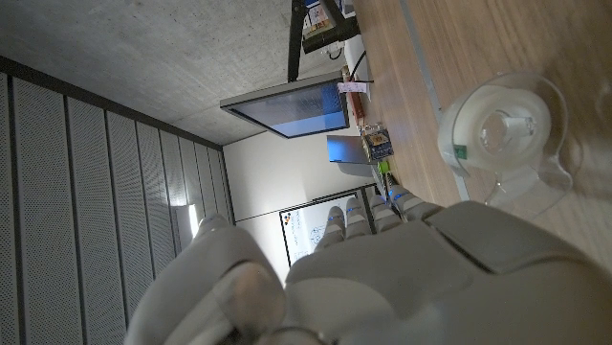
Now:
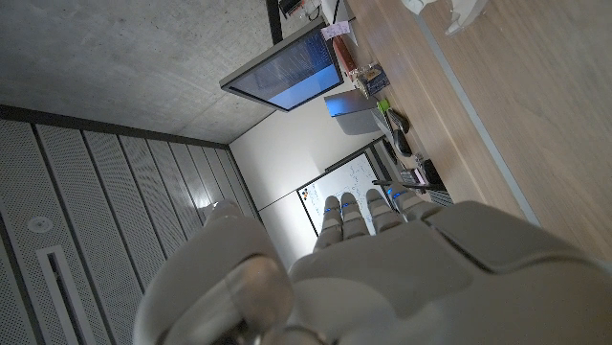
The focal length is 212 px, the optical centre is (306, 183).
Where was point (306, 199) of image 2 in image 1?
[287, 224]
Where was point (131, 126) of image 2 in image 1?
[123, 104]
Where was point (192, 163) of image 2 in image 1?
[179, 158]
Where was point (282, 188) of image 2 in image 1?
[266, 205]
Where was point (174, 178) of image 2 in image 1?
[155, 170]
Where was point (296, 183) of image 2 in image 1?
[282, 204]
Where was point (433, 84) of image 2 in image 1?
[447, 200]
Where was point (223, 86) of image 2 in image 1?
[226, 106]
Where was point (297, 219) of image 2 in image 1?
[274, 242]
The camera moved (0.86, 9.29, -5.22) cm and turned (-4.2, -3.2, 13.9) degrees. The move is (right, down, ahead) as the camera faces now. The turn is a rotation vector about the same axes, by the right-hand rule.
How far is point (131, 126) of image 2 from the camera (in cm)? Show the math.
Match in image 1: (123, 104)
Lens distortion: small, but non-square pixels can throw off triangulation
Estimated depth ≈ 162.8 cm
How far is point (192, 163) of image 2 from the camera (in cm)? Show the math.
Match in image 1: (179, 158)
Lens distortion: small
Without the rotation = (179, 158) rotated by (4.2, 3.2, -13.9) degrees = (190, 172)
Shift in y = 172 - 163 = 9 px, too small to triangulate
Estimated depth ≈ 205.9 cm
